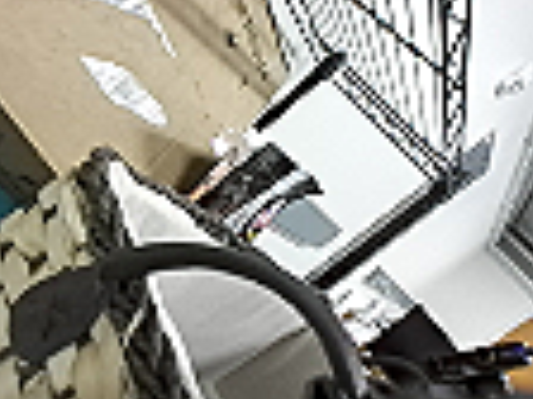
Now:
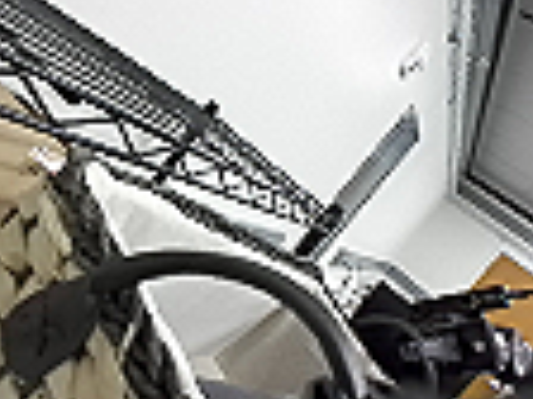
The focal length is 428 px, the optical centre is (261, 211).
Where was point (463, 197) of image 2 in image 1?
[502, 251]
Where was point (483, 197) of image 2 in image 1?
[523, 255]
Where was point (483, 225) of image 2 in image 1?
[517, 283]
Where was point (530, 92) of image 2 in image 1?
out of view
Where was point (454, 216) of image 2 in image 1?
[489, 267]
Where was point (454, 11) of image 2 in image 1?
out of view
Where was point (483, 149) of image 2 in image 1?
out of view
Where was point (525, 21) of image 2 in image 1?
out of view
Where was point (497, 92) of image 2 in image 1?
out of view
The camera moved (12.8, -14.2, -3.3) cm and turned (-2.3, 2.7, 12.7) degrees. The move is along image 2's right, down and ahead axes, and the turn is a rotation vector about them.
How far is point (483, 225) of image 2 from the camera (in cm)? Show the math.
In image 1: (517, 283)
Lens distortion: small
Corrected for the turn = (517, 283) rotated by (2.3, -2.7, -12.7) degrees = (497, 210)
Parallax in y = 210 - 225 = -15 px
Pixels from centre = 210 - 211 = -1 px
Depth = (focal length * move down - pixels from centre * move ahead) / parallax = (428 * (-14.2) - (-1) * (-3.3)) / (-15) = (-6077.6 - 3.3) / (-15) = -6080.9 / (-15) = 405.4 cm
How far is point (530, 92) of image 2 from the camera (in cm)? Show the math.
In image 1: out of view, so can't triangulate
Estimated depth ≈ 236.6 cm
